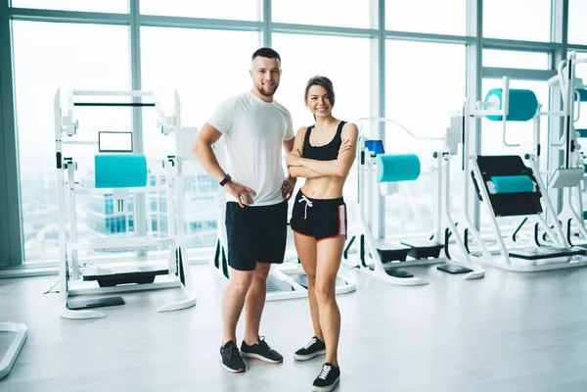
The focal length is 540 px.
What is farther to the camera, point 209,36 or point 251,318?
point 209,36

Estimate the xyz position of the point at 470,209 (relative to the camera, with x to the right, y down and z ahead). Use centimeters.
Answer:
(217, 16, 659)

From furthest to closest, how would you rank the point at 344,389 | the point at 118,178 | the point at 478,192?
the point at 478,192 > the point at 118,178 > the point at 344,389

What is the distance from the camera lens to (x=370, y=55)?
6.06 m

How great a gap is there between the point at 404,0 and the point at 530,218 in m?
2.79

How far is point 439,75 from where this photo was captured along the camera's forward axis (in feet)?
21.0

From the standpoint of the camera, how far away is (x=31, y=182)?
203 inches

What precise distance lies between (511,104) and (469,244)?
1826mm

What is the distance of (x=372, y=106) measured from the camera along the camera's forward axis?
607 centimetres

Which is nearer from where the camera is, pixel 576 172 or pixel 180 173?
pixel 180 173

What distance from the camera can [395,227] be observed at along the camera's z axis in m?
6.35

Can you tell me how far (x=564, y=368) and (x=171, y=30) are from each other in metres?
4.55

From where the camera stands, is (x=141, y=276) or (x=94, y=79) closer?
(x=141, y=276)

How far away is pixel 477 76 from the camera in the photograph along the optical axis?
6.38 m

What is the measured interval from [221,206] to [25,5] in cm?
263

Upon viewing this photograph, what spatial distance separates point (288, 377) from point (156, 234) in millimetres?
3306

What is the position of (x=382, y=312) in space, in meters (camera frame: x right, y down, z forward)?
(0.61, 0.80, 3.70)

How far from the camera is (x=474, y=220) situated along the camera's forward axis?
6.60 meters

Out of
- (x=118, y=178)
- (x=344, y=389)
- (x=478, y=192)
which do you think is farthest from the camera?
(x=478, y=192)

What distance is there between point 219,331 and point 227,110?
1.45 m

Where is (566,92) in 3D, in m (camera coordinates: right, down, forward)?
(2.75, -1.04, 5.40)

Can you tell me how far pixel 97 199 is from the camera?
17.7 ft

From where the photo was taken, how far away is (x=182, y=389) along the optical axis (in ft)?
8.16
